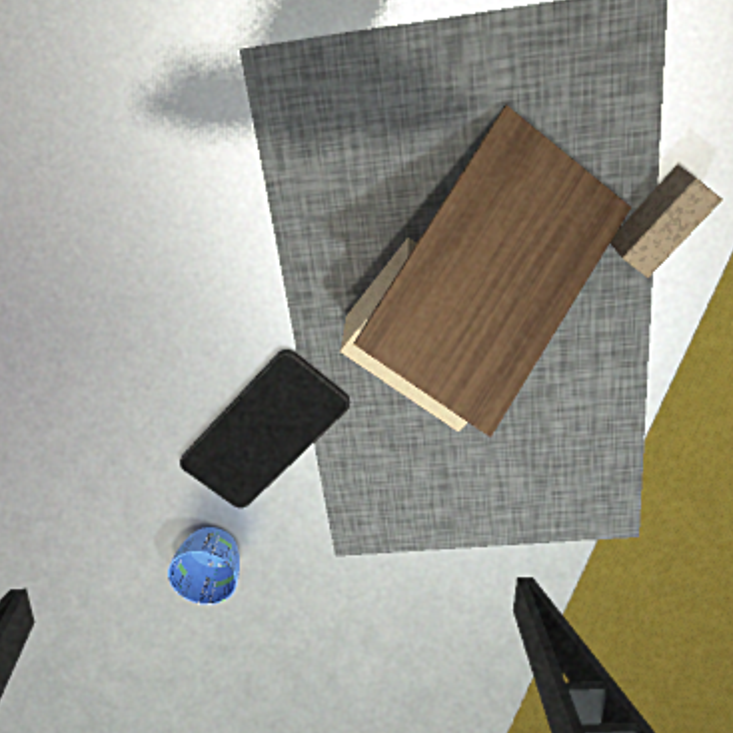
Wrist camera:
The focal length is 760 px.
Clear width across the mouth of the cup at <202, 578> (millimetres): 56
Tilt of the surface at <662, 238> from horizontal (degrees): 0
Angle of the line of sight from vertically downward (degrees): 27
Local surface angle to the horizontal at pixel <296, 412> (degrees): 0
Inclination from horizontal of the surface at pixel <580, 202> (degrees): 31
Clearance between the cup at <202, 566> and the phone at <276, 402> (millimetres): 30
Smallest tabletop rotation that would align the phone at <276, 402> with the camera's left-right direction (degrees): 48
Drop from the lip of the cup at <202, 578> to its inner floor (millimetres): 38
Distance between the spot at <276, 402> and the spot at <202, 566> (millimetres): 188
